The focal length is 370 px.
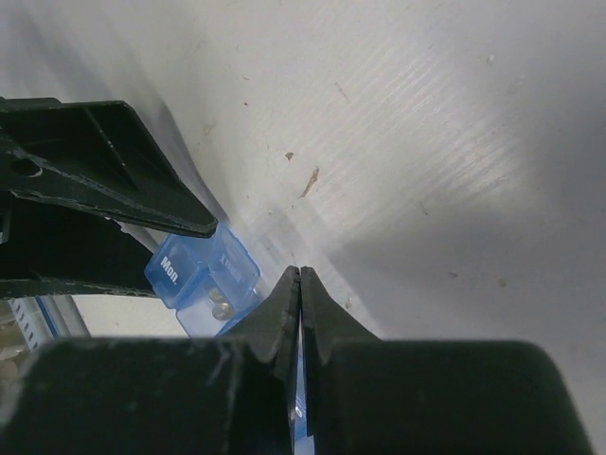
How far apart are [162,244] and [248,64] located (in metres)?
0.099

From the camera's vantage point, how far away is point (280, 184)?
174 millimetres

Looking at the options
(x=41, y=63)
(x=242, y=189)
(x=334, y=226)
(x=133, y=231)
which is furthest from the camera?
(x=41, y=63)

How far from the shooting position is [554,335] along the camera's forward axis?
0.407 feet

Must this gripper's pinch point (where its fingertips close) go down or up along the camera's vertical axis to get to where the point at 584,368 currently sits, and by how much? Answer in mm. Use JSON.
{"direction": "down", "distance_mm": 28}

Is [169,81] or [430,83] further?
[169,81]

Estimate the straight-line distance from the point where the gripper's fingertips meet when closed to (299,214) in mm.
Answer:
33

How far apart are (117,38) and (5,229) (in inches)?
5.01

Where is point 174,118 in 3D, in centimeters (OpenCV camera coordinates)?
(-7.2, -6.2, 20.5)

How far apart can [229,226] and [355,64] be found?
100mm

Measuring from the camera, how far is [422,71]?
0.134m

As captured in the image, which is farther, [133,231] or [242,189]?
[133,231]

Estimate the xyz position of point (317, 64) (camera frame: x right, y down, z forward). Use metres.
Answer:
(0.006, -0.070, 0.155)

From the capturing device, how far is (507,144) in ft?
0.405

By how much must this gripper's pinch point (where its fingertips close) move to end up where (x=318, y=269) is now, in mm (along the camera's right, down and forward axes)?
(8, 0, 21)

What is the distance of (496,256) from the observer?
0.427 ft

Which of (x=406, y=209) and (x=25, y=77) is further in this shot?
(x=25, y=77)

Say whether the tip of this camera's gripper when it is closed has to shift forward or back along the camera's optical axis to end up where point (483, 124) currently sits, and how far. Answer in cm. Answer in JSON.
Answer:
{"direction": "back", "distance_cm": 2.3}

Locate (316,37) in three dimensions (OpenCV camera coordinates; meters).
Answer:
(0.005, -0.081, 0.154)

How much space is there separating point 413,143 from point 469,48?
36mm

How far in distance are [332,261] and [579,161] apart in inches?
3.79

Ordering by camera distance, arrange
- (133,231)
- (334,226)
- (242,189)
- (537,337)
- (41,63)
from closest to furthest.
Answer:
(537,337) → (334,226) → (242,189) → (133,231) → (41,63)

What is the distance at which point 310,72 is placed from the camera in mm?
158

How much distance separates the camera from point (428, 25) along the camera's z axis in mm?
131

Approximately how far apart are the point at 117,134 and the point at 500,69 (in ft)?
0.560

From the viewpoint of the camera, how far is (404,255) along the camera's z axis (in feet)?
0.484

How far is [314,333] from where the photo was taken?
0.082 m
